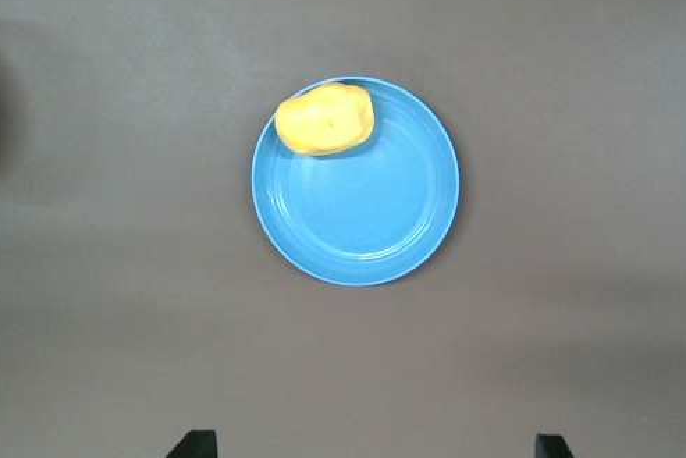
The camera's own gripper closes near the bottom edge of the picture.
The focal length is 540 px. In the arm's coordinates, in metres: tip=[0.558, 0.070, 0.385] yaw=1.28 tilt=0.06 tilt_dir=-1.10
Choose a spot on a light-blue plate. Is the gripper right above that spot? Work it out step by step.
Light-blue plate: pixel (362, 215)
Where the gripper would land: (419, 249)
Offset right in the picture ~ -0.056 m
Offset up in the picture ~ 0.034 m
Picture right, in the arm's axes = (cos(yaw), sin(yaw)) = (cos(1.28), sin(1.28)) = (0.287, 0.958)
Picture up, in the arm's axes = (-sin(yaw), cos(yaw)) = (-0.958, 0.287)
Move = offset right * picture right + offset up * picture up = -0.056 * (0.287, 0.958) + 0.034 * (-0.958, 0.287) = (-0.049, -0.044) m
New position = tip + move = (0.558, 0.070) + (-0.049, -0.044) = (0.509, 0.026) m
Length of the move = sqrt((-0.049)**2 + (-0.044)**2) = 0.066 m
Lined up (within 0.02 m)? 0.066 >= 0.02, so no
